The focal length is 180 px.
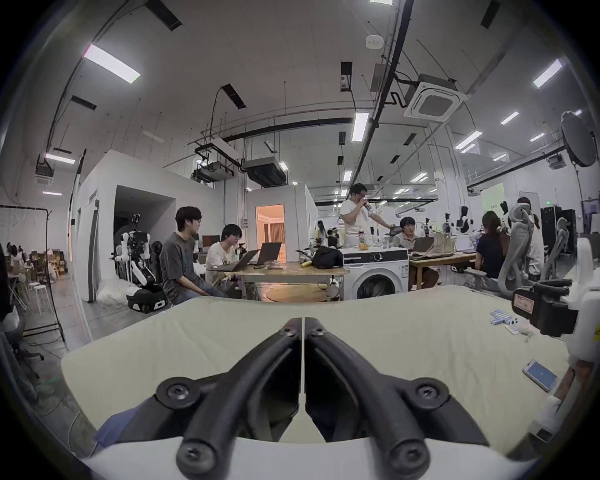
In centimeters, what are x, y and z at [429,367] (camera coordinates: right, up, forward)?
(37.7, -37.0, 34.0)

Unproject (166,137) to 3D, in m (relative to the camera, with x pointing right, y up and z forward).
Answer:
(-5.168, 3.967, 4.823)

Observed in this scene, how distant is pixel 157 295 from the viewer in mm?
2065

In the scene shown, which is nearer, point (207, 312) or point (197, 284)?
point (207, 312)

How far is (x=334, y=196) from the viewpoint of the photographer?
8.53 metres

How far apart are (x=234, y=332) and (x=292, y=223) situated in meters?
5.91

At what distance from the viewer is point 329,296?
1460mm

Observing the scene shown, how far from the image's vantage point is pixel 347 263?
1418 millimetres

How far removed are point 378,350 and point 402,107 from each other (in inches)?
163.89

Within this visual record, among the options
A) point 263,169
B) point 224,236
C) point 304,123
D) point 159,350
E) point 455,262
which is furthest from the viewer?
point 263,169

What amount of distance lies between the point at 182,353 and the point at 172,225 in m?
4.93

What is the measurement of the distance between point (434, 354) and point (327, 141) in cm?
777.9

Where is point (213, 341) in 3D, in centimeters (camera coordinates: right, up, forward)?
(-34.6, -40.2, 58.1)

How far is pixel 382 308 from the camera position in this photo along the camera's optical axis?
884 millimetres

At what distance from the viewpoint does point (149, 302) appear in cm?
186.9

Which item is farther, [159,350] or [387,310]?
[387,310]

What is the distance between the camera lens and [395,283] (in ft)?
4.46

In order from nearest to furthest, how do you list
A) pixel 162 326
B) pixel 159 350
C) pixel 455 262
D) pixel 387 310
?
1. pixel 159 350
2. pixel 162 326
3. pixel 387 310
4. pixel 455 262

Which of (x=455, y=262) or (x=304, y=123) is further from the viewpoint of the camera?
(x=304, y=123)

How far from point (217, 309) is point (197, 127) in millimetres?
6700

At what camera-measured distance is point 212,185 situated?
610.7 cm

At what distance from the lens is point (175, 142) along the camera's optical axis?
5234 millimetres

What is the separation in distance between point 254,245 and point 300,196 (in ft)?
8.28
